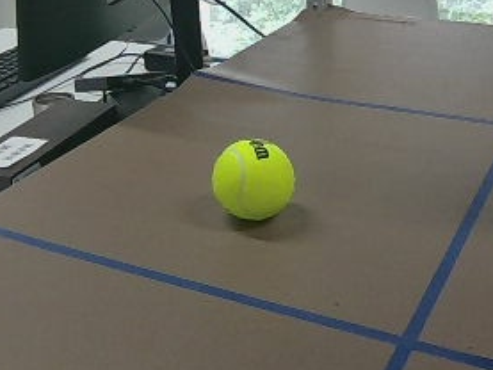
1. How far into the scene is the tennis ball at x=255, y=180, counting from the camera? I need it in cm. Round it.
67 cm
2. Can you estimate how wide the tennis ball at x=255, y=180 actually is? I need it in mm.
68 mm
